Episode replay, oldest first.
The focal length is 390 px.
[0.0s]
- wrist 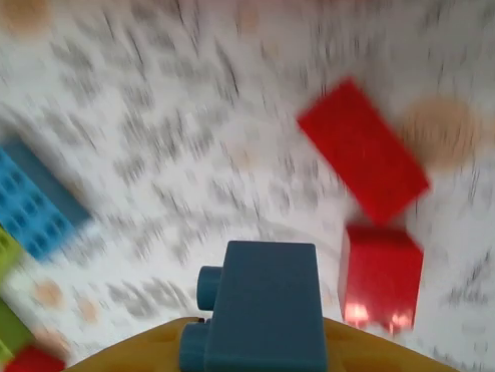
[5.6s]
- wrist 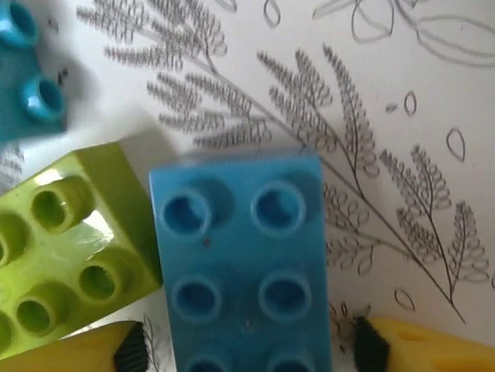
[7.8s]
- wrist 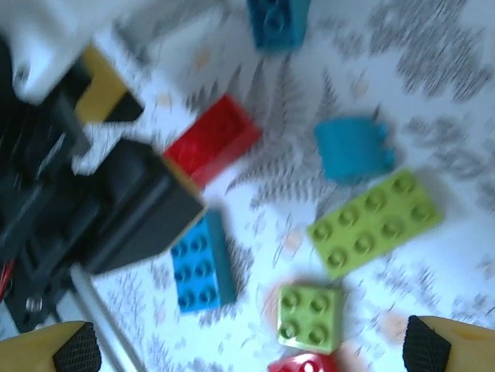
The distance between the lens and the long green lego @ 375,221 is 20.0 cm.
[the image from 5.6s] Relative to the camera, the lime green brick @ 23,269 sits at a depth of 7.8 cm.
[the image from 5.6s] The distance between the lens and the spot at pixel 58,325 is 7.9 cm.
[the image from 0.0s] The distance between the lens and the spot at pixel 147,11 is 19.6 cm.
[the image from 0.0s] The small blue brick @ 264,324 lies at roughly 6.8 cm from the camera.
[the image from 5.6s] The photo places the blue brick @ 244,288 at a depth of 7.3 cm.
